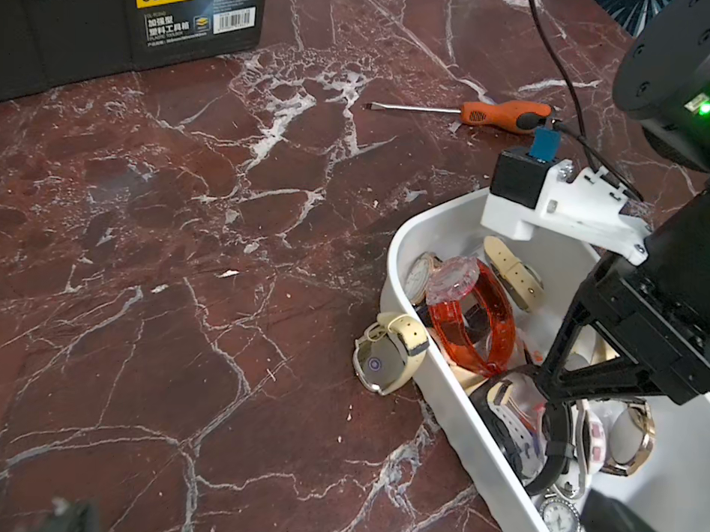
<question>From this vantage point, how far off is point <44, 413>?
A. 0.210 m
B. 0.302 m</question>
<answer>B.</answer>
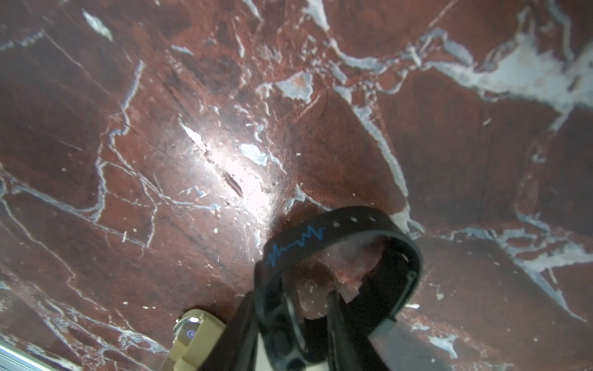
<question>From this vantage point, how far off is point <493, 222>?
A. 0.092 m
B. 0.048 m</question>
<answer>A.</answer>
